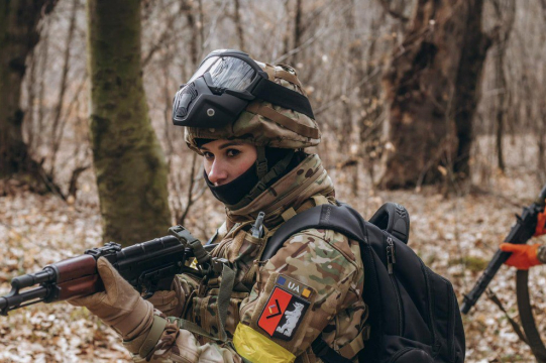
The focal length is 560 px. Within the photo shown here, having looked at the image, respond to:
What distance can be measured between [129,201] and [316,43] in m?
7.87

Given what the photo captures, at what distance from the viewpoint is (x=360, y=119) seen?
12.7 metres

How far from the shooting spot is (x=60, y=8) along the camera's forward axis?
38.6 feet

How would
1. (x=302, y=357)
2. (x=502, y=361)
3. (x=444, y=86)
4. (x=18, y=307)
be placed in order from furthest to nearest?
1. (x=444, y=86)
2. (x=502, y=361)
3. (x=302, y=357)
4. (x=18, y=307)

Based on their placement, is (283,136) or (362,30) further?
(362,30)

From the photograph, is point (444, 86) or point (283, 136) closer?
point (283, 136)

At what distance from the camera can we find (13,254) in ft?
22.1

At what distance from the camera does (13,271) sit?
20.9ft

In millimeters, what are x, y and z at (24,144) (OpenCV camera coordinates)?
(-4538, -672, 10210)

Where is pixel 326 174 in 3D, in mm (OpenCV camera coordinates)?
(220, -27, 2302)

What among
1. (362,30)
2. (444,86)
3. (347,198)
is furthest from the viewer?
(362,30)

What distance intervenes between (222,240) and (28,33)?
9.06 meters

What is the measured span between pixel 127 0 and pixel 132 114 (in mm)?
974

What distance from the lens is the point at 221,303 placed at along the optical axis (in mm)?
2094

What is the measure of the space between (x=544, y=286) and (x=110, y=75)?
5934mm

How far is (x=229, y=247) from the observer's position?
2331 millimetres

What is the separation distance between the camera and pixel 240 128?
2.08 metres

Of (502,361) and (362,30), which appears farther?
(362,30)

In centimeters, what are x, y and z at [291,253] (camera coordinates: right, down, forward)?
(6, 25, 191)

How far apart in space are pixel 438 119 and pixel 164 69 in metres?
6.41

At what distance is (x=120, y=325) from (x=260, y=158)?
806mm

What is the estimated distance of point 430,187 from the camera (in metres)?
12.2

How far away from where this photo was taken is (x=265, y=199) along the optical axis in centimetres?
214
